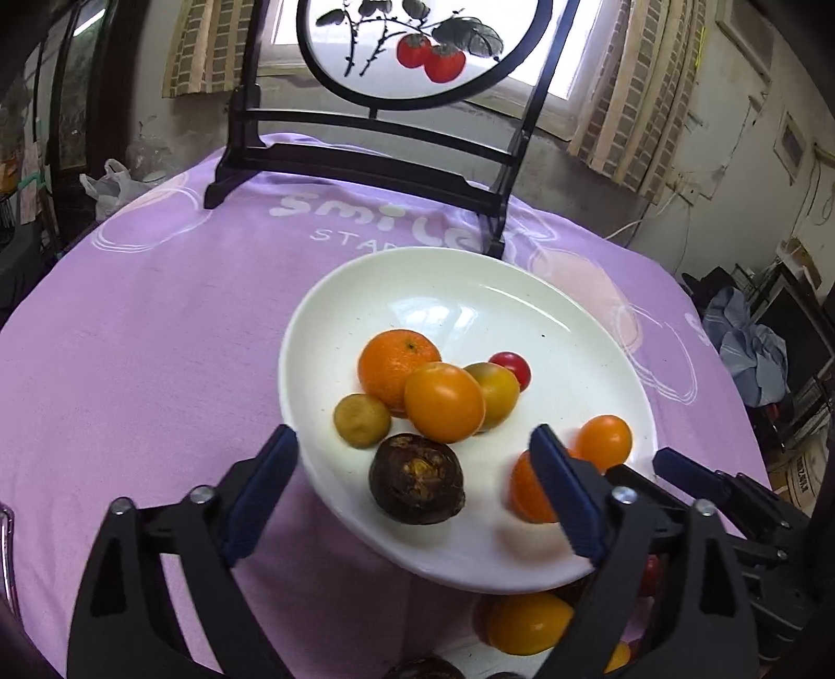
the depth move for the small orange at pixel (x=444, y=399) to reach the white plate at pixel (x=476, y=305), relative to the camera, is farther
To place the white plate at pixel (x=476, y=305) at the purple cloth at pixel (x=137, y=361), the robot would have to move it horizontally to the left in the image.
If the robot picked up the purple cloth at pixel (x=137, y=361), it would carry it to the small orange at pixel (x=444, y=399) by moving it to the right in the frame.
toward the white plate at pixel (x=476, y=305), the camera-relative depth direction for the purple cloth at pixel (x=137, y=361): farther
